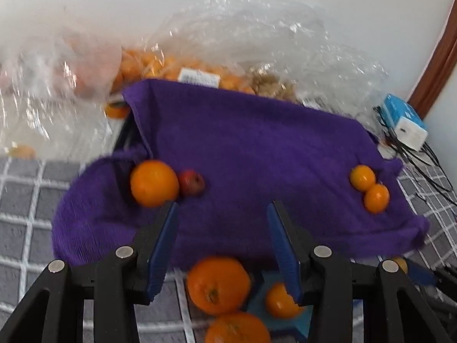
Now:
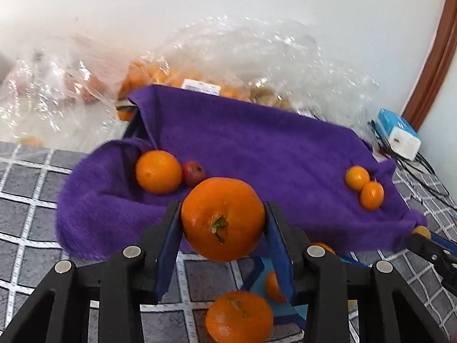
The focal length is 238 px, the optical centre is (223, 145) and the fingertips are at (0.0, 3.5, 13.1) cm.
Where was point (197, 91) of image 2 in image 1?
[195, 84]
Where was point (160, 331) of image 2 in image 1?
out of view
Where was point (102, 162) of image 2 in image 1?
[95, 183]
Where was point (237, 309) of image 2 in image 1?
[234, 332]
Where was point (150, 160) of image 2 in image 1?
[145, 173]
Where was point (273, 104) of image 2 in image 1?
[277, 94]
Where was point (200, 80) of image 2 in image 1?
[199, 68]
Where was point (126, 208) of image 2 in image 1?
[121, 235]
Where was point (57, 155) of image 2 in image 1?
[49, 168]
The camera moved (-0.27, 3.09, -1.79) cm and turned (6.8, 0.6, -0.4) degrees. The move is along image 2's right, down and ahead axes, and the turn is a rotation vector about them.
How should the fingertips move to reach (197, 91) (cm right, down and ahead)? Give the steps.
Match in image 1: (195, 84)
Lens distortion: small
Corrected for the turn = (195, 84) rotated by (-6.8, -0.6, 0.4) degrees = (193, 113)
Disparity in y = 113 - 91 = 22 px
Pixels from centre = 113 - 145 = -32 px
Depth = (focal length * move down - pixels from centre * move ahead) / disparity = (238 * 3.09 - (-32) * (-1.79)) / 22 = (735.42 - 57.28) / 22 = 678.14 / 22 = 30.8 cm
Right of the camera: about -3.4 cm
Down from the camera: about -7.2 cm
From the fingertips = (right, down, depth) - fingertips = (-3.4, -7.2, 30.8) - (0.0, 3.5, 13.1) = (-3.4, -10.7, 17.7) cm
Between the fingers? no
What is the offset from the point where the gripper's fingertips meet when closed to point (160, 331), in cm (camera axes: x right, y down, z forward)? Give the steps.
Match in image 1: out of view, so can't triangulate
Depth by eye: about 11.2 cm
Right of the camera: about -4.0 cm
Down from the camera: about 11.7 cm
From the fingertips = (right, down, depth) - fingertips = (-4.0, 11.7, 11.2) - (0.0, 3.5, 13.1) = (-4.0, 8.2, -1.9) cm
Between the fingers? no
